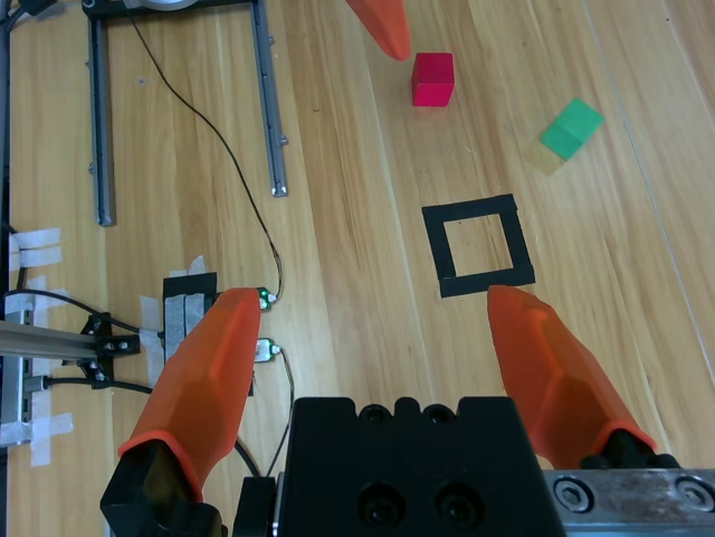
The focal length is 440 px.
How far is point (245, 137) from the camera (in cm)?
49.6
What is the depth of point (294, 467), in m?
0.071
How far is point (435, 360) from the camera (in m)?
0.443
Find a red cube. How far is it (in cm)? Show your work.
Location: (432, 73)
Edges: (433, 53), (433, 105)
Size in the image = 105 − 53 = 52 px
True size ≈ 5.4 cm
Distance from the camera = focal length × true size ÷ size in the image = 440 × 5.4 ÷ 52 = 45.7 cm
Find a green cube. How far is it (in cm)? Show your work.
Location: (579, 122)
Edges: (559, 117), (586, 141)
Size in the image = √((586 − 559)² + (141 − 117)²) = 36 px
True size ≈ 3.9 cm
Distance from the camera = focal length × true size ÷ size in the image = 440 × 3.9 ÷ 36 = 47.7 cm
